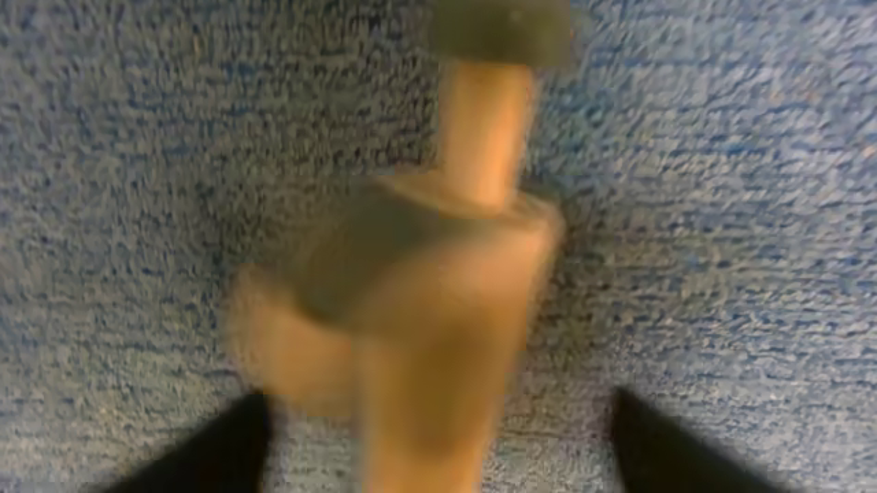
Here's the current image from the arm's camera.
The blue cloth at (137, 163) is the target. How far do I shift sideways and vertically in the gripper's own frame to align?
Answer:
The sideways and vertical offset from the gripper's axis to the blue cloth at (137, 163) is 6.0 cm left and 5.0 cm up.
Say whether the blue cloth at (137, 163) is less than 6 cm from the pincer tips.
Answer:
nope
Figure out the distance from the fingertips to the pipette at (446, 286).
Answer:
The fingertips are 3.4 cm from the pipette at (446, 286).
